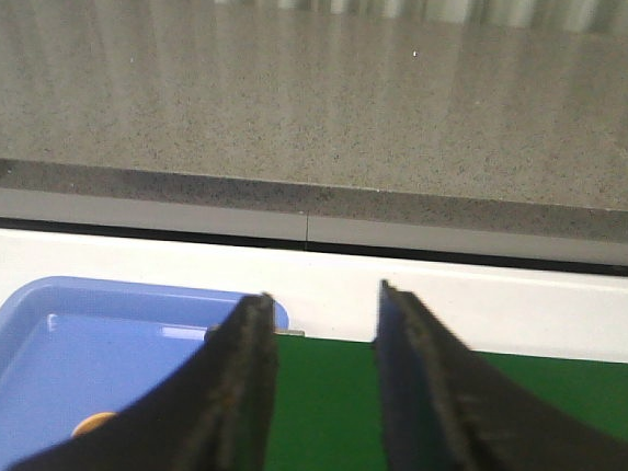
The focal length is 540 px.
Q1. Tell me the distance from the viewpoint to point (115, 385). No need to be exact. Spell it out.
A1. Four hundred seventy-eight millimetres.

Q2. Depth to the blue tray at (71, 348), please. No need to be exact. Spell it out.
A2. Five hundred five millimetres.

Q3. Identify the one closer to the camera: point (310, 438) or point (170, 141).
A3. Point (310, 438).

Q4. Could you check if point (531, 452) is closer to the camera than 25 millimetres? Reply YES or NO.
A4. NO.

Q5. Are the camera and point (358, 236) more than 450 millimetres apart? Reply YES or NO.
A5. YES.

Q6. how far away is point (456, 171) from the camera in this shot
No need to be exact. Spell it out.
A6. Six hundred two millimetres.

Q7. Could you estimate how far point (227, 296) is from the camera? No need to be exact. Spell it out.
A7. Five hundred twenty-nine millimetres.

